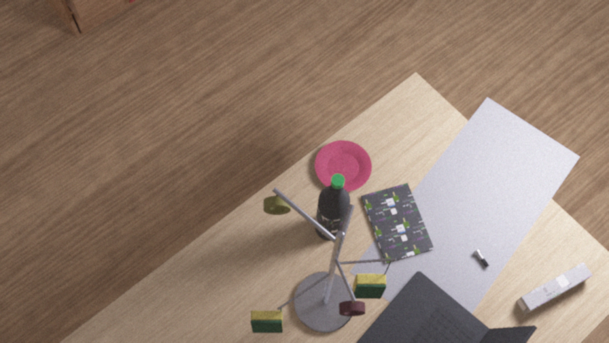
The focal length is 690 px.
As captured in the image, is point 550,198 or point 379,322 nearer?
point 379,322

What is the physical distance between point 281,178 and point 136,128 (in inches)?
38.46

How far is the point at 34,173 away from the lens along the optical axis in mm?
2529

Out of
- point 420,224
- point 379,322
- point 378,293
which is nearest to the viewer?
point 378,293

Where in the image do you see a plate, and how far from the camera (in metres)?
(344,163), 1.874 metres

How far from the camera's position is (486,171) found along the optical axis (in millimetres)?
1880

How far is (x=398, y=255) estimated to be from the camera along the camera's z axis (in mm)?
1762

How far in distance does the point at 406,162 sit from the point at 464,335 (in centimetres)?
48.5

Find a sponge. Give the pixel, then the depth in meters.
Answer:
[266,321], 1.464 meters

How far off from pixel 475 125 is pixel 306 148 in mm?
819

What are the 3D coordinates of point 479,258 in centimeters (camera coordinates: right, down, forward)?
(44.9, 22.4, 176.6)

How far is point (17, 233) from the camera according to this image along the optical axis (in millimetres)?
2430

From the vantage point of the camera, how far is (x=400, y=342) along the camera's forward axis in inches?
65.60

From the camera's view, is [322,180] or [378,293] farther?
[322,180]

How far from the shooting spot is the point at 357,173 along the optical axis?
1863 mm

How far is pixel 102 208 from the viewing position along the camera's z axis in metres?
2.480

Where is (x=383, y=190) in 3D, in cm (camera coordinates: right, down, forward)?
(20.9, 5.2, 183.7)

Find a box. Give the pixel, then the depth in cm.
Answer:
(554,288), 170.2 cm

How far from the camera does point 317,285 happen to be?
67.66 inches

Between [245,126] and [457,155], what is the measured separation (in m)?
0.993
